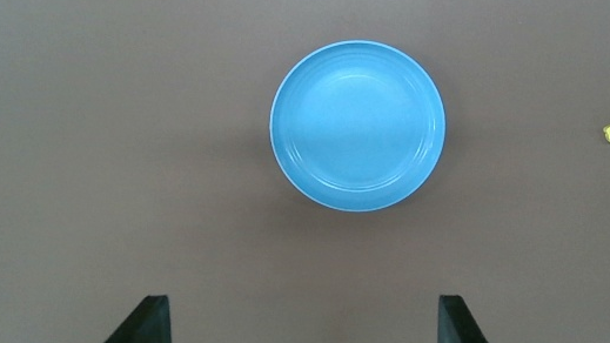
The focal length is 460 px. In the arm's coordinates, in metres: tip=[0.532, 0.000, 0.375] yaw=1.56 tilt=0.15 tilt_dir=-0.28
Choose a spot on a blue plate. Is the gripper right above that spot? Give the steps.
Blue plate: pixel (357, 115)
Where the gripper would land: (337, 112)
Error right in the image ≈ 0.023 m
Error up in the image ≈ -0.004 m
Image right, in the arm's axes = (cos(yaw), sin(yaw)) = (cos(1.56), sin(1.56)) = (0.011, 1.000)
Image up, in the arm's axes = (-sin(yaw), cos(yaw)) = (-1.000, 0.011)
Move = error right × image right + error up × image up = 0.023 × (0.011, 1.000) + (-0.004) × (-1.000, 0.011) = (0.004, 0.023) m
New position = tip + move = (0.532, 0.000) + (0.004, 0.023) = (0.536, 0.023) m
Length of the move = √(0.004² + 0.023²) = 0.023 m
Lined up (within 0.02 m)? 0.023 ≥ 0.02, so no
